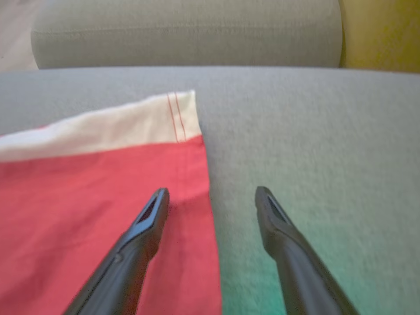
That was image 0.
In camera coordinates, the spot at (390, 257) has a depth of nine centimetres.
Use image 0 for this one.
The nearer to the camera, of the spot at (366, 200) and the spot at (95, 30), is the spot at (366, 200).
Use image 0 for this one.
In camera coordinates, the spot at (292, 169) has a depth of twelve centimetres.
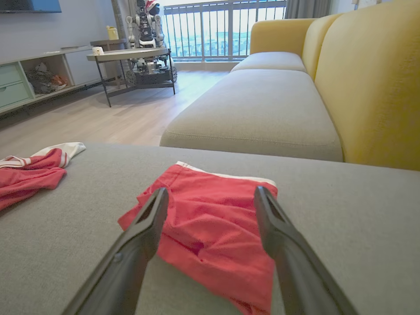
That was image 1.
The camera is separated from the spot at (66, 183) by thirty-nine centimetres.
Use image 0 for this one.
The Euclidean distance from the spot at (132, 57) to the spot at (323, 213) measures thirty-eight centimetres.
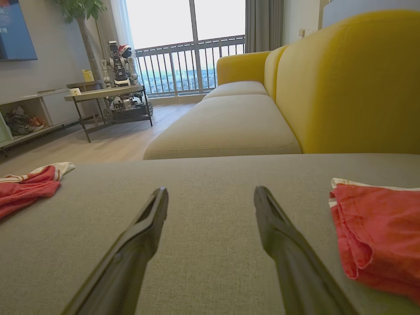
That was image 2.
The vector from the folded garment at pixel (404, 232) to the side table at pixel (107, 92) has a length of two hundred thirty-eight centimetres.
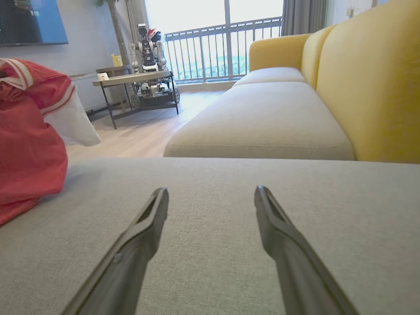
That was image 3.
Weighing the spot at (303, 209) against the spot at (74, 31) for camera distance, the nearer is the spot at (303, 209).
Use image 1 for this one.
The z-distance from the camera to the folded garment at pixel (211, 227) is twenty centimetres.
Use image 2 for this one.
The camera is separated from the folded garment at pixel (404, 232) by twenty-one centimetres.
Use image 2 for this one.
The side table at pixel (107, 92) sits two hundred fourteen centimetres from the camera.
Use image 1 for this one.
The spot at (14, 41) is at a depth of two hundred eleven centimetres.
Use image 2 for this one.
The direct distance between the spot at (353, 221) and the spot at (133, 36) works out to four hundred seventy-one centimetres.
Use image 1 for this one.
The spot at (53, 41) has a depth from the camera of two hundred fifty-one centimetres.
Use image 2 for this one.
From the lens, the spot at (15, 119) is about two hundred twenty-five centimetres away.
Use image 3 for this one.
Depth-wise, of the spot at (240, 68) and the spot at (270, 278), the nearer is the spot at (270, 278).
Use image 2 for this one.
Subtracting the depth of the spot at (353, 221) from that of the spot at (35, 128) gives two hundred eight centimetres.
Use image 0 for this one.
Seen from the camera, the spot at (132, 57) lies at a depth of thirty-seven centimetres.
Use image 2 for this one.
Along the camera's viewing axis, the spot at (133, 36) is four hundred six centimetres out.
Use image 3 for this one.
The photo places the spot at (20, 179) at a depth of thirty-three centimetres.
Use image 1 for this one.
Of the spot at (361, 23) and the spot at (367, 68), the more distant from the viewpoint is the spot at (361, 23).
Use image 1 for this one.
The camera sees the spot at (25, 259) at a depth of twenty-six centimetres.
